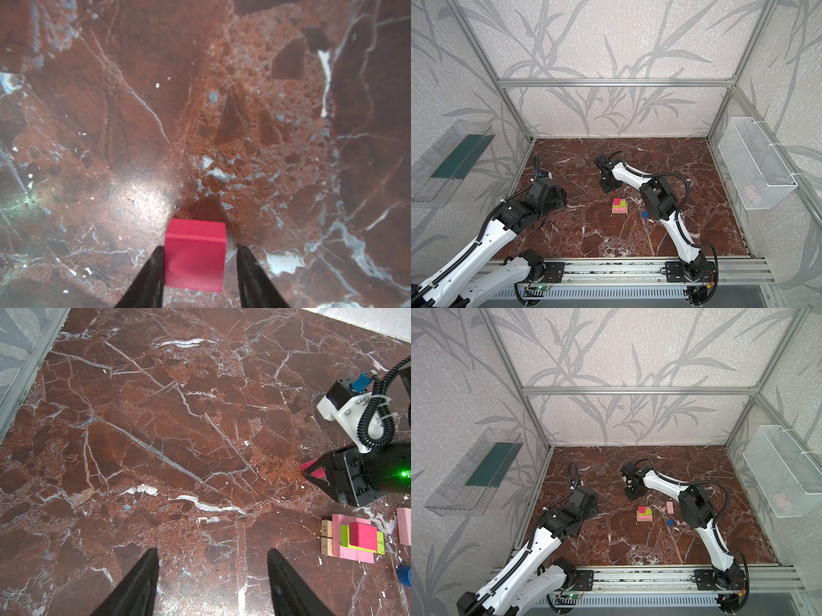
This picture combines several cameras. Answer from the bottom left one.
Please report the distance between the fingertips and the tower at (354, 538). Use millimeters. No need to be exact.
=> ~254 millimeters
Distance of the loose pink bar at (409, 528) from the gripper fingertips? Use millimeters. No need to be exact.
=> ~408 millimeters
